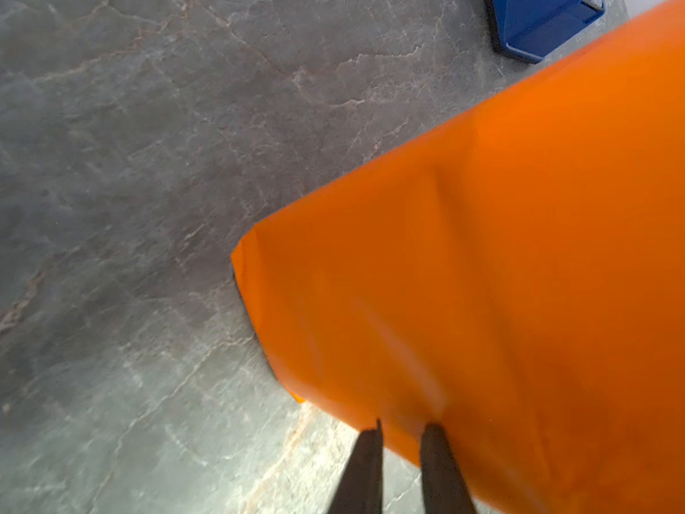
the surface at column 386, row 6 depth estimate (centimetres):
23.1
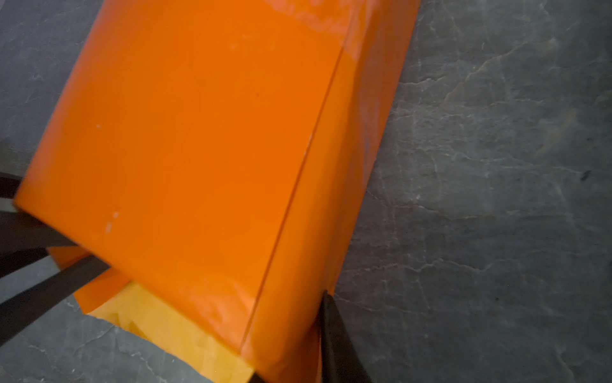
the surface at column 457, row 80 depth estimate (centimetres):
12.4
